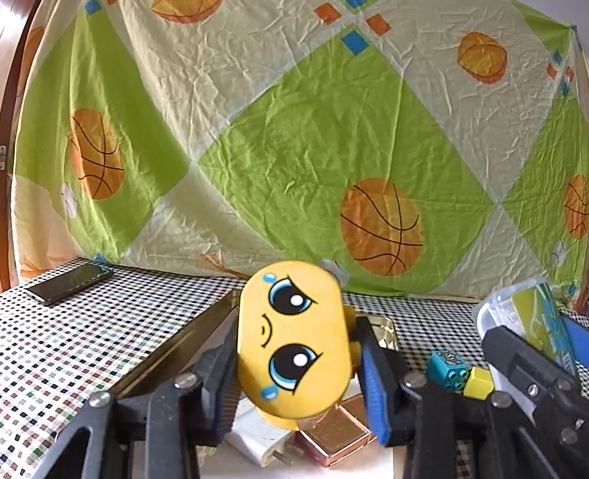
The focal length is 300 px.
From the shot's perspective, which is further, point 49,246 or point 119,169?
point 49,246

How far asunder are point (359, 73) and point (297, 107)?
12.1 centimetres

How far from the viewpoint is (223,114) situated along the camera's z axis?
42.5 centimetres

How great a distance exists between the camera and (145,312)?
35.4 cm

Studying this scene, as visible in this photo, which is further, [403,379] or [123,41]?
[123,41]

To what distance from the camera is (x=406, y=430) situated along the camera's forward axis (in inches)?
2.43

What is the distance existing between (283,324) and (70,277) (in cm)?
46.9

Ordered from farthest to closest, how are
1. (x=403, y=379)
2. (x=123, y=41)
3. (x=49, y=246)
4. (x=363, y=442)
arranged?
1. (x=49, y=246)
2. (x=123, y=41)
3. (x=363, y=442)
4. (x=403, y=379)

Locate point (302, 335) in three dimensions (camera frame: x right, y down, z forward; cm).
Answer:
(0.3, 3.3, 9.7)

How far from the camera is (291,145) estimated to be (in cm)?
44.2

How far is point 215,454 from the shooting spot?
0.528 ft

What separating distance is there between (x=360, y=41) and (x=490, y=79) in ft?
0.908

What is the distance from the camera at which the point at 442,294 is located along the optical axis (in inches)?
20.26

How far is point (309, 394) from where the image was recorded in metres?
0.083

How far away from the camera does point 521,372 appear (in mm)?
84

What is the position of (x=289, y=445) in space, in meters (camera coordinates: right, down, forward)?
(-0.004, 0.150, 0.178)

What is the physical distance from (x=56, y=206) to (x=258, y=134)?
43.3cm

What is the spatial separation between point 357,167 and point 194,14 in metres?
0.394

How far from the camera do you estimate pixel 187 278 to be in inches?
19.45

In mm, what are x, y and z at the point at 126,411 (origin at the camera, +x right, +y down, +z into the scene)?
(-50, 49, 66)

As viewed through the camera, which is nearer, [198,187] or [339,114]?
[339,114]

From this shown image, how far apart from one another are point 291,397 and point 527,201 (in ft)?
2.093

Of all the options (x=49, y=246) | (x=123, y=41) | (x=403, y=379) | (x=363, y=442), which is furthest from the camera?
(x=49, y=246)
